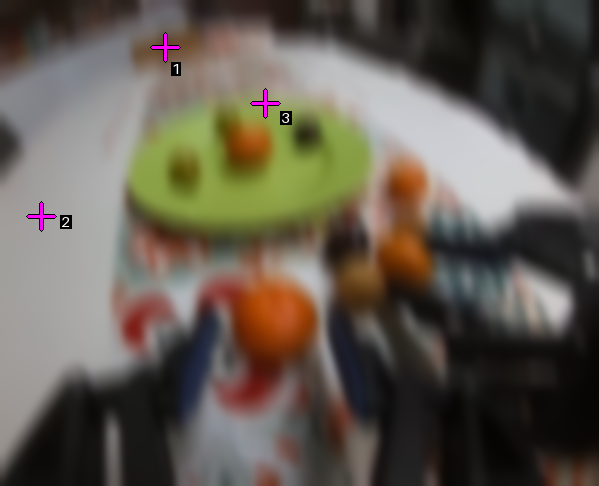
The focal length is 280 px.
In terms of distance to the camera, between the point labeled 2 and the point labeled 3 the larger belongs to the point labeled 3.
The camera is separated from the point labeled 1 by 68.3 cm.
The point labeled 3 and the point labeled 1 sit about 74.7 cm from each other.
